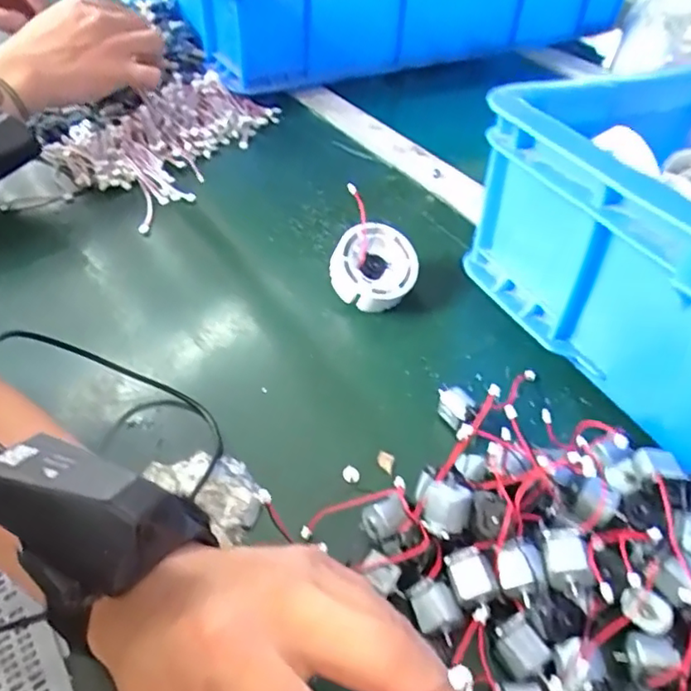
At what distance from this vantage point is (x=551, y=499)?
287 mm

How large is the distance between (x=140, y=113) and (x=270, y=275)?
0.871 ft

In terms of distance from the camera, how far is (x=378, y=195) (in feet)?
1.661

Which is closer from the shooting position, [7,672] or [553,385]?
[7,672]

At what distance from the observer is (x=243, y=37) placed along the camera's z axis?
0.589 m

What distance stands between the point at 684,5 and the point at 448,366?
2.362 feet

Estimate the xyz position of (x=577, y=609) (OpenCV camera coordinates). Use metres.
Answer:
(0.099, 0.113, 0.257)

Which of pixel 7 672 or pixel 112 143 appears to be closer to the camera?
pixel 7 672

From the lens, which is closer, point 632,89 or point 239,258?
point 632,89

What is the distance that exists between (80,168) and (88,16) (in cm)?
12.4

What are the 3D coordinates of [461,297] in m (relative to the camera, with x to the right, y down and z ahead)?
(0.080, -0.033, 0.414)

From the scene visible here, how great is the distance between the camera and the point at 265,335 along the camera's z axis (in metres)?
0.426

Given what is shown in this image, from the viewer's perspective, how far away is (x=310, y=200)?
50.2cm

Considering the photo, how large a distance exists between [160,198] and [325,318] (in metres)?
0.199

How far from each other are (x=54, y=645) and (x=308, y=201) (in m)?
0.355

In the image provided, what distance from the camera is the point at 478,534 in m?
0.266

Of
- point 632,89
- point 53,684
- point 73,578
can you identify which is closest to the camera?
point 73,578

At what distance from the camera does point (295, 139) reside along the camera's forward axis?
0.580 metres

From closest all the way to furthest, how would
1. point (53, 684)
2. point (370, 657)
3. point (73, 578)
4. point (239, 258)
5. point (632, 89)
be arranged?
point (370, 657), point (73, 578), point (53, 684), point (632, 89), point (239, 258)

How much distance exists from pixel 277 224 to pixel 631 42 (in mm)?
616

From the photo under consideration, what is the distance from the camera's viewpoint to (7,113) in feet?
1.528

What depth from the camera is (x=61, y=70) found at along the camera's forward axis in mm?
489

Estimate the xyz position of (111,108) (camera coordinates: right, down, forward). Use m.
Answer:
(-0.237, -0.239, 0.608)
